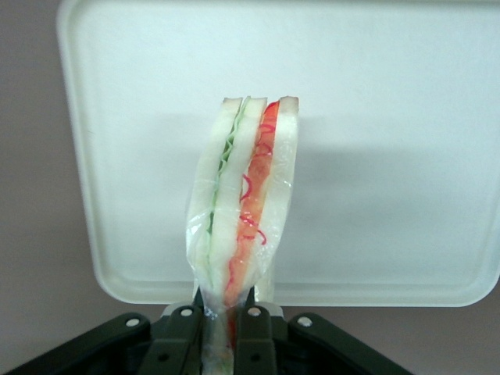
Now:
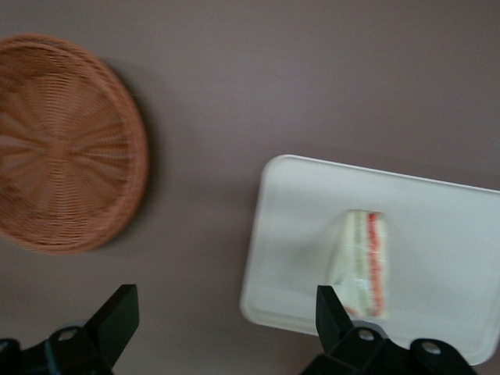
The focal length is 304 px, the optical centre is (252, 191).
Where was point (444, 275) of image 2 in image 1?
[419, 176]
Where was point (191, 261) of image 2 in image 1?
[12, 225]
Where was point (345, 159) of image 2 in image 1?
out of view
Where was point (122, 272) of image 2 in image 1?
out of view
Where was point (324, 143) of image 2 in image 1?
out of view
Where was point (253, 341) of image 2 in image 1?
hidden
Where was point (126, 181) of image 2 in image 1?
out of view
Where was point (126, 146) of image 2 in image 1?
out of view
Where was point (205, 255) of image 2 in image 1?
[32, 212]
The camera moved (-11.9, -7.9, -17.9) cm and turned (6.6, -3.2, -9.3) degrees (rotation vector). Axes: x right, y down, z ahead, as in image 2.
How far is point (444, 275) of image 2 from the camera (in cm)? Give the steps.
Same point in image 1: (419, 176)
Lens distortion: small
Corrected for the turn = (419, 176) rotated by (-6.6, 3.2, 9.3) degrees = (440, 241)
Shift in y = 241 − 275 = -34 px
Pixels from centre = 241 − 191 = 50 px
Depth = (focal length × move down − pixels from centre × move ahead) / shift = (304 × (-7.9) − 50 × (-17.9)) / (-34) = (-2401.6 − (-895)) / (-34) = -1506.6 / (-34) = 44.3 cm
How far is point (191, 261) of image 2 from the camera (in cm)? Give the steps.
Same point in image 1: (12, 225)
Lens distortion: small
Corrected for the turn = (12, 225) rotated by (-6.6, 3.2, 9.3) degrees = (31, 222)
Shift in x = 31 − 191 = -160 px
Pixels from centre = 31 − 252 = -221 px
Depth = (focal length × move right − pixels from centre × move ahead) / shift = (304 × (-11.9) − (-221) × (-17.9)) / (-160) = (-3617.6 − 3955.9) / (-160) = -7573.5 / (-160) = 47.3 cm
